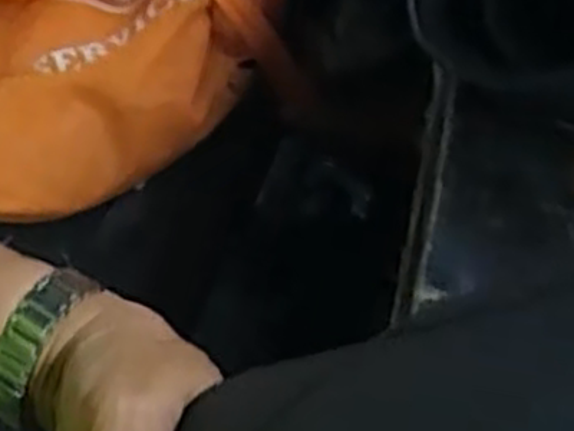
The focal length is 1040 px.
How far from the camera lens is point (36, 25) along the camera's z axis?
26.12 inches

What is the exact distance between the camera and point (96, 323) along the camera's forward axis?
0.35 m

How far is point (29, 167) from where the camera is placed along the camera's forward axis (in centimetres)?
62.5

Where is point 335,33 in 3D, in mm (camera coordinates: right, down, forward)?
(37, -144, 817)

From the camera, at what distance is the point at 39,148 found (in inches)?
24.53

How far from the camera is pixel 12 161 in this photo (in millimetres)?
621

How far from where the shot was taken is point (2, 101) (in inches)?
24.25

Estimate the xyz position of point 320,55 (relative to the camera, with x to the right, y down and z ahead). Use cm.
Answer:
(2.8, -13.4, 86.5)

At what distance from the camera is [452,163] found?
0.42 m

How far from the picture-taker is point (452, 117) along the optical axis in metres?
0.42

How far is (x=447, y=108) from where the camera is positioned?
42.0cm
